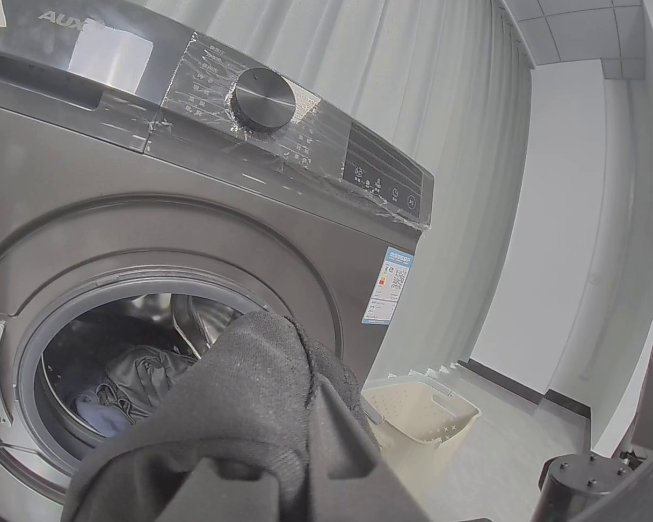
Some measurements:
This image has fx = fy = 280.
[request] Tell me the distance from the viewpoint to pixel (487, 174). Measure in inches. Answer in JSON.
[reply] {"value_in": 66.5}
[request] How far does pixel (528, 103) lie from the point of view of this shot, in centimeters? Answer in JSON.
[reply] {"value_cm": 214.1}
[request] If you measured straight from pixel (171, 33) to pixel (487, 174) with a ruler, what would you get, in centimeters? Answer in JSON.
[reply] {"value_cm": 198.0}
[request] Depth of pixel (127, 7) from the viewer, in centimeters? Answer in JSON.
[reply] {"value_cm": 13.5}
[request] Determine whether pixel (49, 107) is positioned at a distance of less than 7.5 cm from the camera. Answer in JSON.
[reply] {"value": false}
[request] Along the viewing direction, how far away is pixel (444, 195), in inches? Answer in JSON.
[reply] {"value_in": 54.6}
